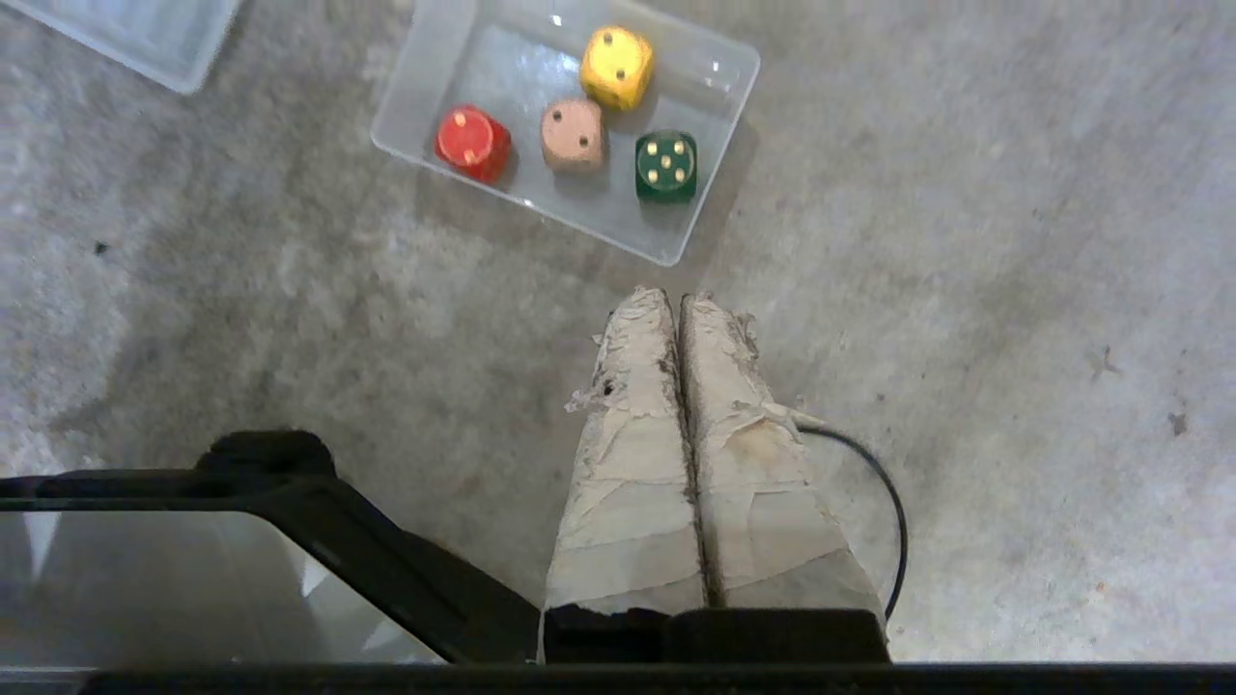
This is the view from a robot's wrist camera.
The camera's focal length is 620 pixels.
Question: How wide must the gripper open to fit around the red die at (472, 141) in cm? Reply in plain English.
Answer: Just about 6.2 centimeters.

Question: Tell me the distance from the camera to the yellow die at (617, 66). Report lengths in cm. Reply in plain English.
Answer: Somewhere near 49.3 centimeters.

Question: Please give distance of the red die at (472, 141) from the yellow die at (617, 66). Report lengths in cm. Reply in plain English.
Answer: Roughly 13.2 centimeters.

